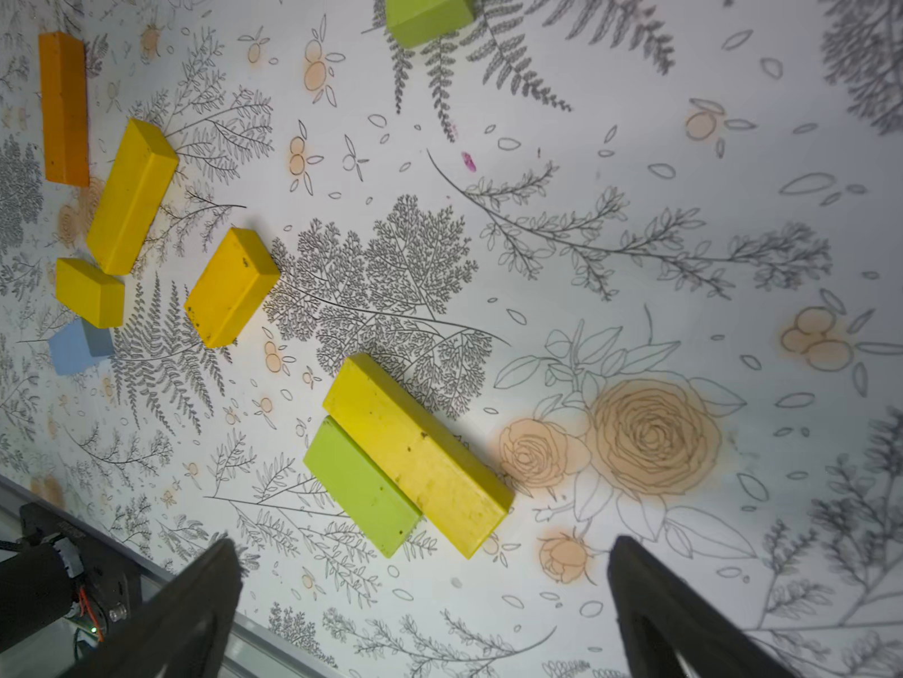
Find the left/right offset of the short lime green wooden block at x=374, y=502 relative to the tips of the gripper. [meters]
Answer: left 0.020
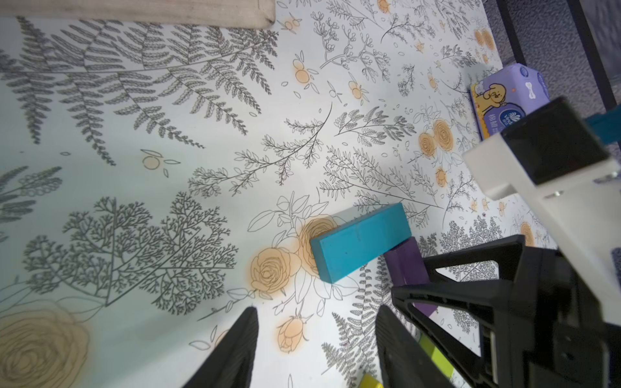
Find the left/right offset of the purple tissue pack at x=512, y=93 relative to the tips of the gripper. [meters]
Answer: right 0.256
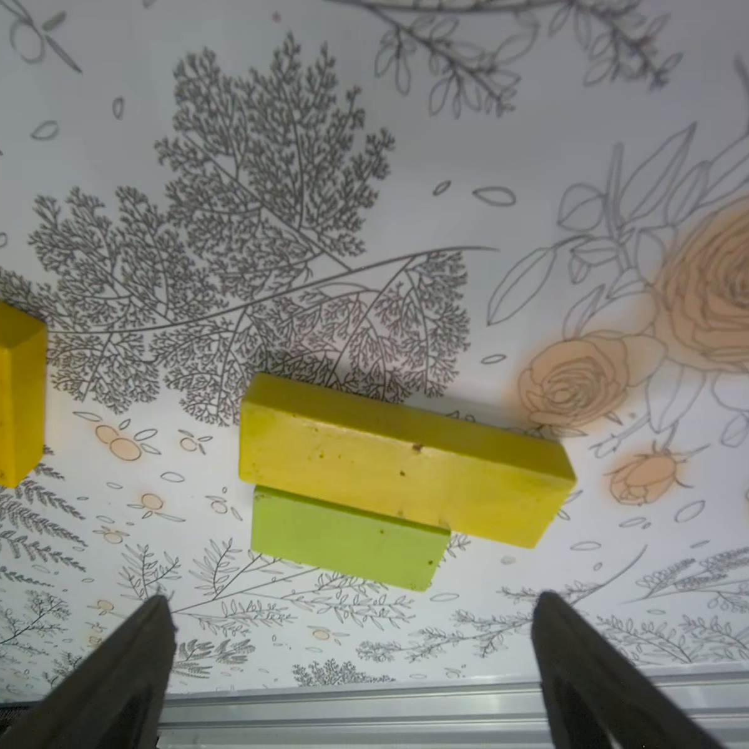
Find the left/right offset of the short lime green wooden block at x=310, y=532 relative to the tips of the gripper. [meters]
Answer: left 0.012
